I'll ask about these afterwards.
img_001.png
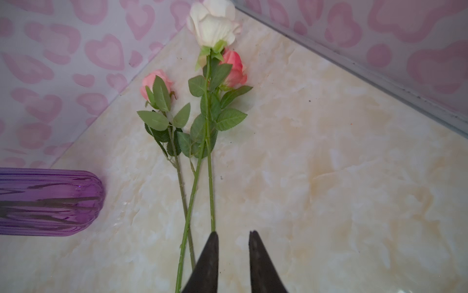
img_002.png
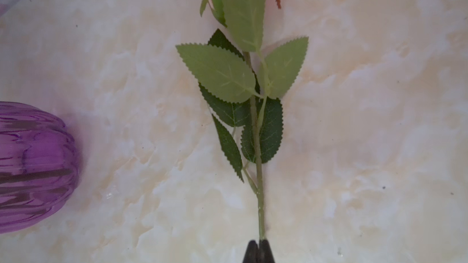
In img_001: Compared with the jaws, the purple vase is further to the left in the image.
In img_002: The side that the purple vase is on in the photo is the left.
